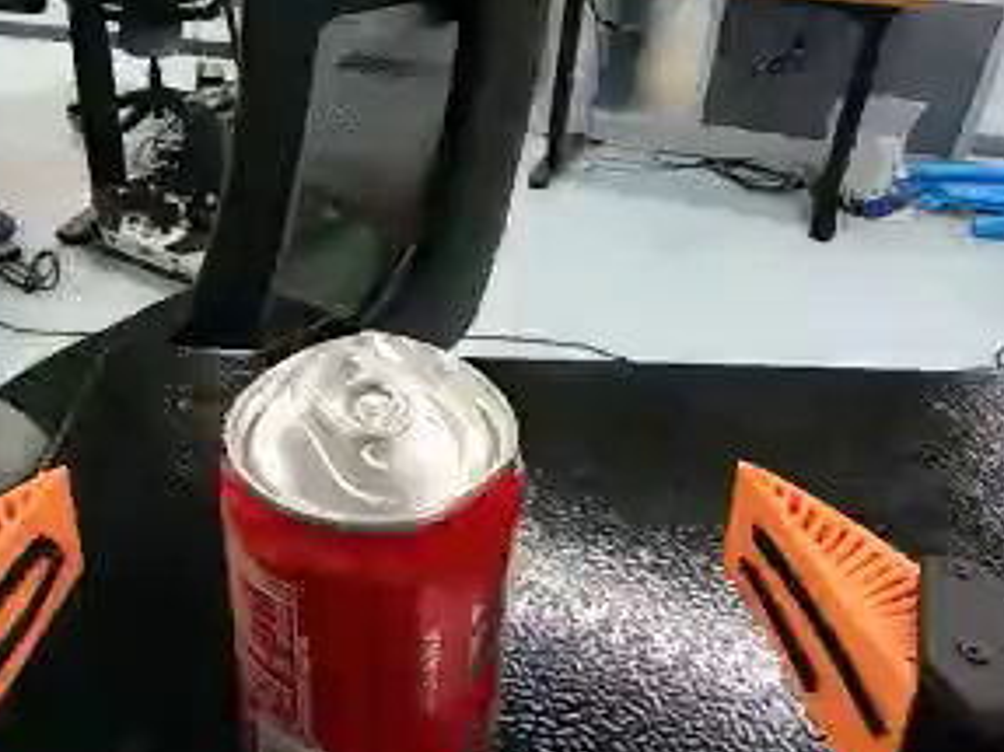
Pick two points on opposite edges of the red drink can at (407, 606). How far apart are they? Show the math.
Physical span ≈ 4.9 cm
Edges: (232, 606), (505, 606)
Apparent span = 505 - 232 = 273 px
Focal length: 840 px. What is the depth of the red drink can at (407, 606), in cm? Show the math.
Distance = focal length * physical span / apparent span = 840 * 4.9 / 273 = 15.1 cm
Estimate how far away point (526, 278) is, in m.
2.280
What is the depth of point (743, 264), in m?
2.418
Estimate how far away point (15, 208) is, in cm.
247.4
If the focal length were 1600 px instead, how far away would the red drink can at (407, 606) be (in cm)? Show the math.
Distance = focal length * physical span / apparent span = 1600 * 4.9 / 273 = 28.7 cm
